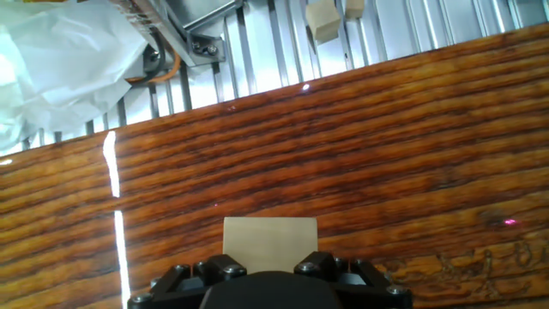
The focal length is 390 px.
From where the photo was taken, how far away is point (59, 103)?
0.409 metres

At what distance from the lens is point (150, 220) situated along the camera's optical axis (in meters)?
0.445

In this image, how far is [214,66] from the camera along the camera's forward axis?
46.9cm

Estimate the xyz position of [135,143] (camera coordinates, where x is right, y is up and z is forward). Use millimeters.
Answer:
(-167, 8, 458)

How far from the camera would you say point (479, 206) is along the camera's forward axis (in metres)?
0.430

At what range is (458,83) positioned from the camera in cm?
44.9

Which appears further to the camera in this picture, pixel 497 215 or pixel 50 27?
pixel 497 215

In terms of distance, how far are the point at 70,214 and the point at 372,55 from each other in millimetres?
398

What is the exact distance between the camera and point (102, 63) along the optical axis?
0.410m

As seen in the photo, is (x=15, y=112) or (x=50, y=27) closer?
(x=50, y=27)

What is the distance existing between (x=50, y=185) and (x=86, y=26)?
19.0cm

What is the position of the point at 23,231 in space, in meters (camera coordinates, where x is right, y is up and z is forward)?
(-0.294, -0.093, 0.450)

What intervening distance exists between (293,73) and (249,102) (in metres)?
0.064

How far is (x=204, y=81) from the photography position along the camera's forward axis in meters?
0.466

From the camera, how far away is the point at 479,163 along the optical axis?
43.6 cm

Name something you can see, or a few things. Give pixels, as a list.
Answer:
- block (269, 240)

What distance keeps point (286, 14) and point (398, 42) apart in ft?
0.455
